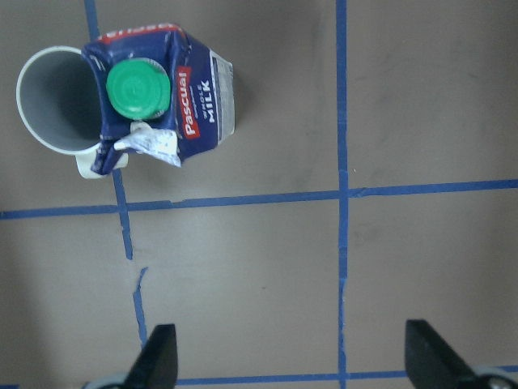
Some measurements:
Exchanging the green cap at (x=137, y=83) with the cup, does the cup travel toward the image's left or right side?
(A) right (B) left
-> A
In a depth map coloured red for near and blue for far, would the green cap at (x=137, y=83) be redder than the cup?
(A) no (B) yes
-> B
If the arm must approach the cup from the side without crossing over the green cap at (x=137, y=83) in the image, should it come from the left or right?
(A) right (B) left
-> B
